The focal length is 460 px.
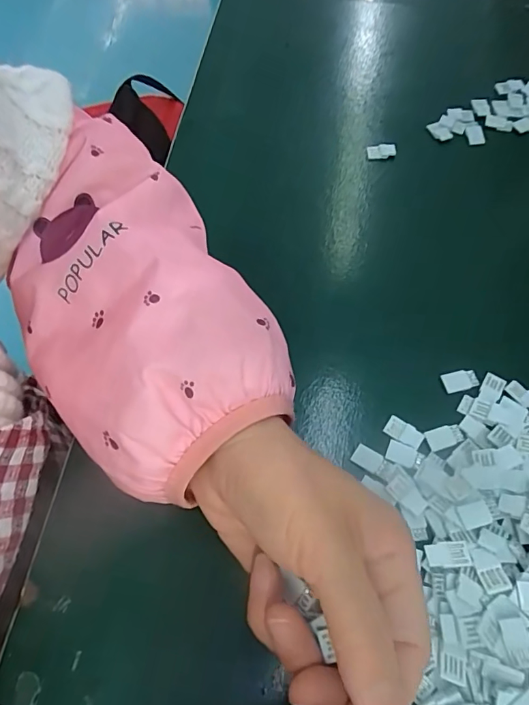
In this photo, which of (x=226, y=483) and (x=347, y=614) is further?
(x=226, y=483)

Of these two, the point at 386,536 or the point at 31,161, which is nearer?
the point at 386,536

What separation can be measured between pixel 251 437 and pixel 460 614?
0.410 feet

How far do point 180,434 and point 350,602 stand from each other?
87 millimetres

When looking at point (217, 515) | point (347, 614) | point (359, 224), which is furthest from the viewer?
point (359, 224)

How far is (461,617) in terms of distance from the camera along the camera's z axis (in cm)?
20.4

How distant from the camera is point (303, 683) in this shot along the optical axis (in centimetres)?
16.6

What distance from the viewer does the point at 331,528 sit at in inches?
6.43

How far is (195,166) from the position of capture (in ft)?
1.22

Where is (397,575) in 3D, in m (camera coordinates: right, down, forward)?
(0.052, 0.087, 0.179)

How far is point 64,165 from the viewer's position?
0.24 meters

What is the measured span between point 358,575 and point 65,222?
217 millimetres

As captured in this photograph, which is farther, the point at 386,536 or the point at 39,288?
the point at 39,288

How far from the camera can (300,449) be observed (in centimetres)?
19.1

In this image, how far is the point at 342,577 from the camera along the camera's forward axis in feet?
0.52

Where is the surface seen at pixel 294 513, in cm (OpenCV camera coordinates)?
(1.1, 5.9, 16.7)

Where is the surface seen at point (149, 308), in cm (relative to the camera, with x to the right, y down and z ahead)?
(-4.9, -1.9, 19.7)

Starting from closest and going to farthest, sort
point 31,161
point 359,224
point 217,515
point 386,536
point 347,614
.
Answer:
1. point 347,614
2. point 386,536
3. point 217,515
4. point 31,161
5. point 359,224

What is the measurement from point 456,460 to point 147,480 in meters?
0.16

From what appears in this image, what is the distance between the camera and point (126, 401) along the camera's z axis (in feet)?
0.61

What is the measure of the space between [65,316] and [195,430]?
9.6 centimetres

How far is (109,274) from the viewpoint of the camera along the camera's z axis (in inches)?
8.45

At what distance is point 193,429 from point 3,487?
0.313 feet
